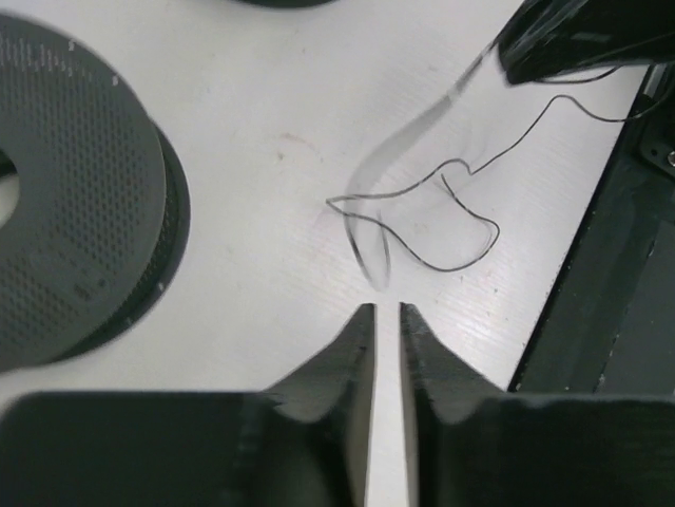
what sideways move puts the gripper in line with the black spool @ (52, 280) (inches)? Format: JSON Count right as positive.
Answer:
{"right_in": -6.8}
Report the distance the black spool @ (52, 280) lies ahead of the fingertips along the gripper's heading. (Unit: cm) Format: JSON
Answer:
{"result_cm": 6.2}
